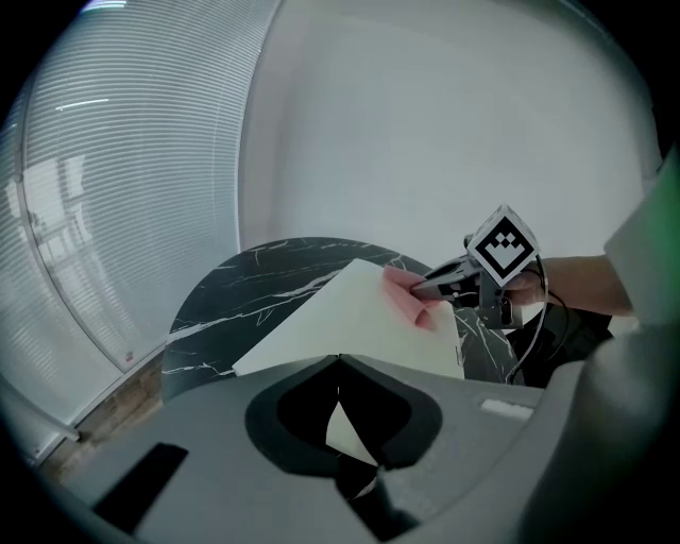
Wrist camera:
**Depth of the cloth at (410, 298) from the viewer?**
25.6 cm

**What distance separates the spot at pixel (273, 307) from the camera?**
28.0 cm

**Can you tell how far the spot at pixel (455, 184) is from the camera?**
64.4 cm

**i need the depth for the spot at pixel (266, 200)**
106.0 cm

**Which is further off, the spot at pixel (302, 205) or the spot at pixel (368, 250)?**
the spot at pixel (302, 205)

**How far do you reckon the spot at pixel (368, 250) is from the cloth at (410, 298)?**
38.8 cm

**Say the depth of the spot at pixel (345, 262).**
48.8 cm

